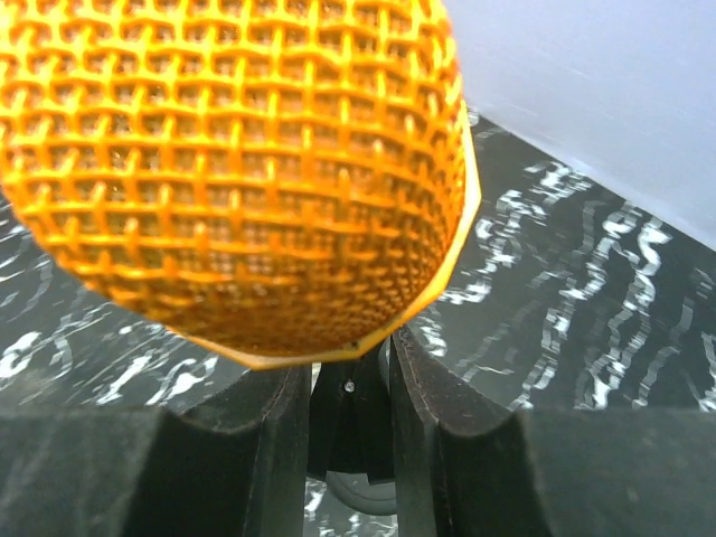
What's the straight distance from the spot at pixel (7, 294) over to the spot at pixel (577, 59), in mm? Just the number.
608
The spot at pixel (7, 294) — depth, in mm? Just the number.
428
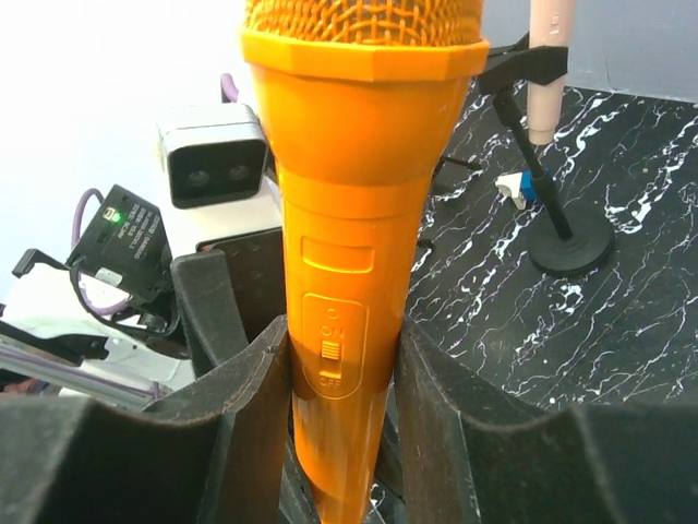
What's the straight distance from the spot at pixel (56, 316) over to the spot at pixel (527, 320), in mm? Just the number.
537
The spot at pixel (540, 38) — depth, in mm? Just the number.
364
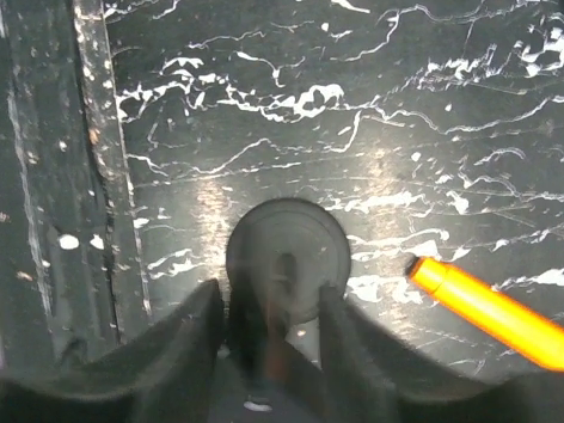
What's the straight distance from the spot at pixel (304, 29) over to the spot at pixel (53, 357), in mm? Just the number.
382
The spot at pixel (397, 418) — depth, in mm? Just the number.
58
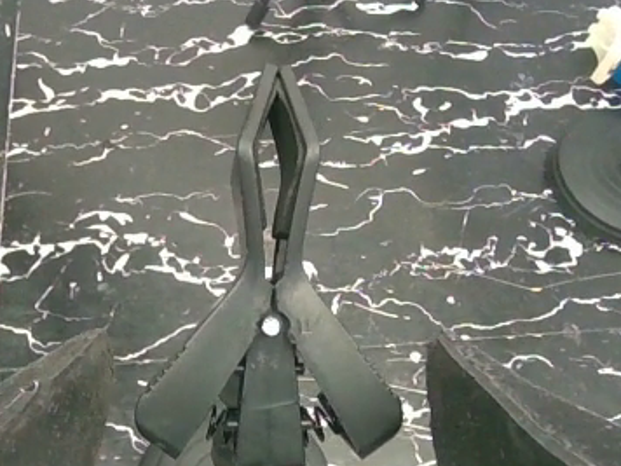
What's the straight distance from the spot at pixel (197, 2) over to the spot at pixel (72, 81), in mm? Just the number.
128
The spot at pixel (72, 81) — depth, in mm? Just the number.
504
